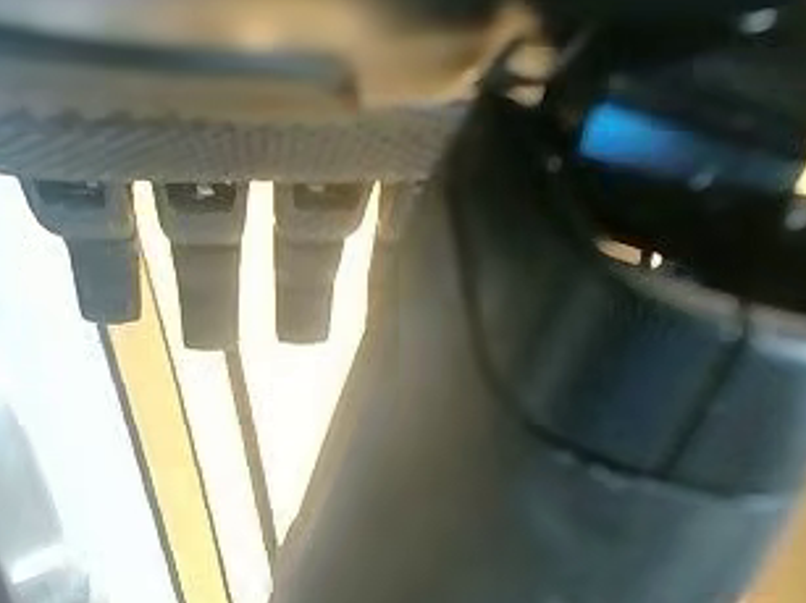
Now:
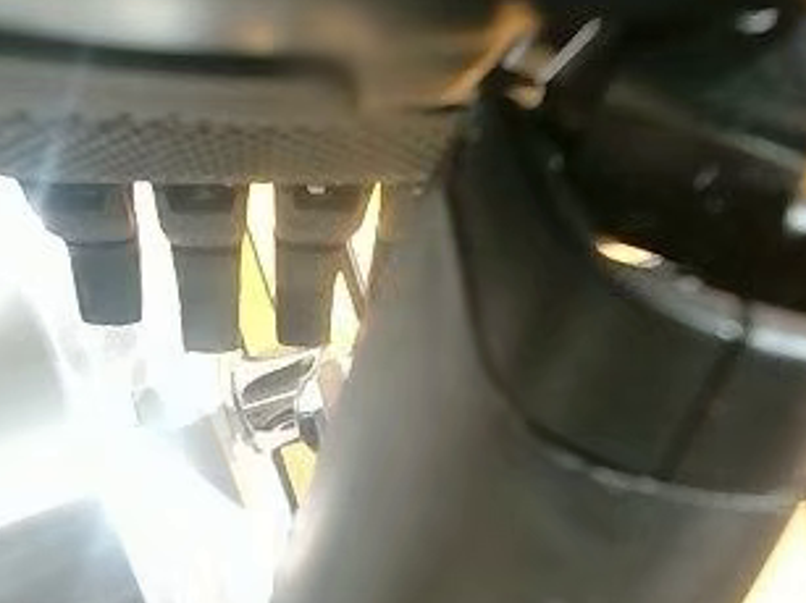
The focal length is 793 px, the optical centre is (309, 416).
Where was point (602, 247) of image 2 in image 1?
on the gripper
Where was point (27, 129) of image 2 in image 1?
on the gripper
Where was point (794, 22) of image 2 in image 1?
on the gripper
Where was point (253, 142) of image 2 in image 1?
on the gripper
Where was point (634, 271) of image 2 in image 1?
on the gripper
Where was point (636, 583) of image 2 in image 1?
on the gripper
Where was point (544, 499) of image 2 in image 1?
on the gripper
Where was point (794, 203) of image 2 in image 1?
on the gripper
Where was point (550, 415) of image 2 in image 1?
on the gripper
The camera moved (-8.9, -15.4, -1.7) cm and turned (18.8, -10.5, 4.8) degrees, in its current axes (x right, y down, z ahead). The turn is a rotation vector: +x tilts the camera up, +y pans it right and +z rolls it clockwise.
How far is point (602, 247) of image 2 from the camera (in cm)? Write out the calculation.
Match in image 1: it moves with the camera, so can't triangulate
Depth by eye ~ 4.5 cm
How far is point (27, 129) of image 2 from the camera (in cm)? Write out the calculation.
Match in image 1: it moves with the camera, so can't triangulate
Depth by eye ~ 6.9 cm
